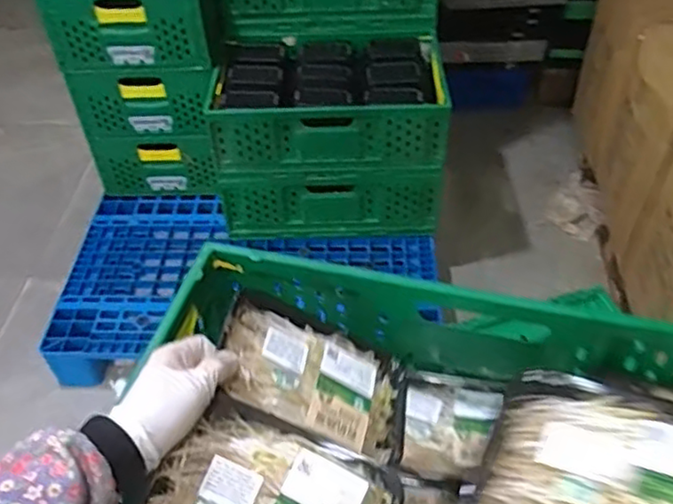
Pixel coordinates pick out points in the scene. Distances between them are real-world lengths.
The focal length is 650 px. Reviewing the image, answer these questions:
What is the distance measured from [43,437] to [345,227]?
1441 millimetres

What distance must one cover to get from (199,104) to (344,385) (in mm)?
1385

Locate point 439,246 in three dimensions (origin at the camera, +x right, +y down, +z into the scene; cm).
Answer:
(32.1, -1.8, 202.5)

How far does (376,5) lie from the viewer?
1807 mm

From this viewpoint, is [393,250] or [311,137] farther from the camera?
[393,250]

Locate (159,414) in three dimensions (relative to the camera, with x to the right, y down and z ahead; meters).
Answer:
(-0.126, 0.116, 0.464)

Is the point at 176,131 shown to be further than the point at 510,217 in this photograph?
No

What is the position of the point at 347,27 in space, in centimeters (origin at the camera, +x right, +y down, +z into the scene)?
(3.1, -63.7, 185.0)

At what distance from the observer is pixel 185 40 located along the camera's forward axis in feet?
5.50

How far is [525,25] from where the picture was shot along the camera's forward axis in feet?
7.30

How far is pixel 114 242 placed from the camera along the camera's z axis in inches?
75.02

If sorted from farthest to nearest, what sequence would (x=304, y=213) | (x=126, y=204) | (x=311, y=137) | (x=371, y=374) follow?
(x=126, y=204)
(x=304, y=213)
(x=311, y=137)
(x=371, y=374)

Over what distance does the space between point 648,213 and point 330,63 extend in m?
0.89

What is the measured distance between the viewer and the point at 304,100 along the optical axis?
5.269 feet

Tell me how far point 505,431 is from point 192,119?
156.3 centimetres

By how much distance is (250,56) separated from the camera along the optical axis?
1.89 meters

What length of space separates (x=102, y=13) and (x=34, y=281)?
807 mm

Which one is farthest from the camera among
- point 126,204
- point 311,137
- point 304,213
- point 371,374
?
point 126,204

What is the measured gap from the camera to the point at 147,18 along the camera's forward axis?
63.75 inches

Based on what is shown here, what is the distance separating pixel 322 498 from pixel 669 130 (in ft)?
4.16

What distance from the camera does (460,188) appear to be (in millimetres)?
2149

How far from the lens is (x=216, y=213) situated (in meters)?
1.96

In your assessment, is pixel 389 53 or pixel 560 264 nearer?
pixel 389 53
